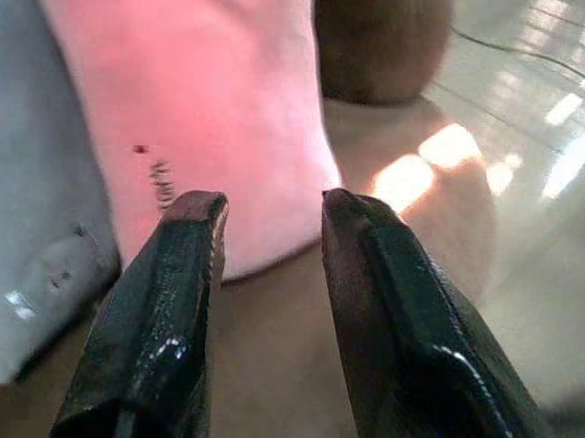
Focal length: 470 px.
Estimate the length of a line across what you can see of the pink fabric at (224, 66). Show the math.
Actual span ≈ 21.3 cm
Endpoints: (77, 89), (315, 53)
Span in the image = √((315 − 77)² + (89 − 53)²) = 241 px
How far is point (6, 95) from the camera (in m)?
0.378
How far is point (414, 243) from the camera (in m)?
0.074
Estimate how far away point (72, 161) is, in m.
0.422
